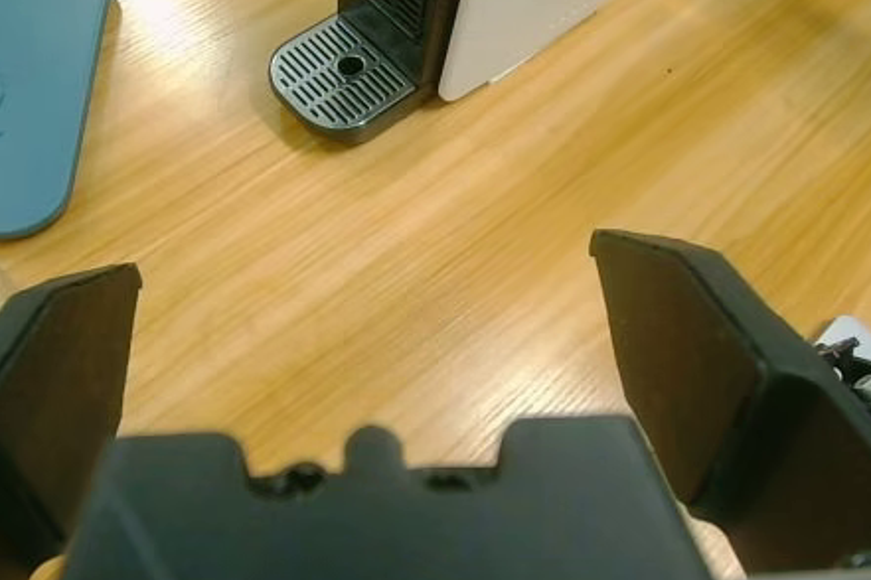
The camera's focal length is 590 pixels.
Judging by eye, the drip tray @ [332, 73] is 39 cm from the camera.
The width of the drip tray @ [332, 73] is 9 cm.
